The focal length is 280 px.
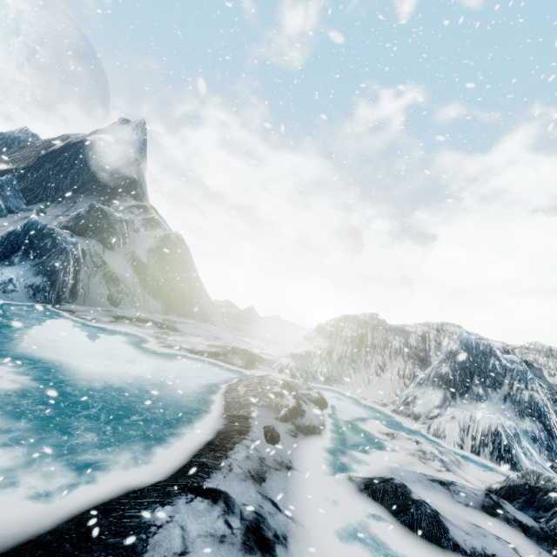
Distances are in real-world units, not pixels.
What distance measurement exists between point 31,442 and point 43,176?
4660 centimetres

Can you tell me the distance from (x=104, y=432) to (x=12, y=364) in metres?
4.53

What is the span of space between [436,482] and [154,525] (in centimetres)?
687

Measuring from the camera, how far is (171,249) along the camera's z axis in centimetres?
3528

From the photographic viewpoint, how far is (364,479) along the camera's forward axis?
6.17 meters

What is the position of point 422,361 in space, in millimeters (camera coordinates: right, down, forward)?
(9810, 5661, 18969)

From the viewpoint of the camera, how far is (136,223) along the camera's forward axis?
124ft

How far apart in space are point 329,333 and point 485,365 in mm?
9275

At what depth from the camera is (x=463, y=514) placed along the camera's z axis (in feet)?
19.7

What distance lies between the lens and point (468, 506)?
631 centimetres

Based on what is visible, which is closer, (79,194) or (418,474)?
(418,474)

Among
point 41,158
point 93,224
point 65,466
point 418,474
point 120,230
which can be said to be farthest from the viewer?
point 41,158

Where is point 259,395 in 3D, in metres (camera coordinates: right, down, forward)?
(-0.62, 3.90, 9.29)

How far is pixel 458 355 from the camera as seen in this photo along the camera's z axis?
16562mm

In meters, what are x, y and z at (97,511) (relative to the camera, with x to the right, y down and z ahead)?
(-2.33, 3.00, 3.59)

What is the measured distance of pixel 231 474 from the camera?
4.89 m

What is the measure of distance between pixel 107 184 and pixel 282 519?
51.4 metres

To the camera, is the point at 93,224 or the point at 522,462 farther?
the point at 93,224

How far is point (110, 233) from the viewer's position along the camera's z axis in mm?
30672

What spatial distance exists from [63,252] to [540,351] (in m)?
35.5

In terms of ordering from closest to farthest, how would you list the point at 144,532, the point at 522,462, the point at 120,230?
the point at 144,532, the point at 522,462, the point at 120,230

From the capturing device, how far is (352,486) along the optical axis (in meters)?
5.95

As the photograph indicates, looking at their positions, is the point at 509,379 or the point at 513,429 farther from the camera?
the point at 509,379
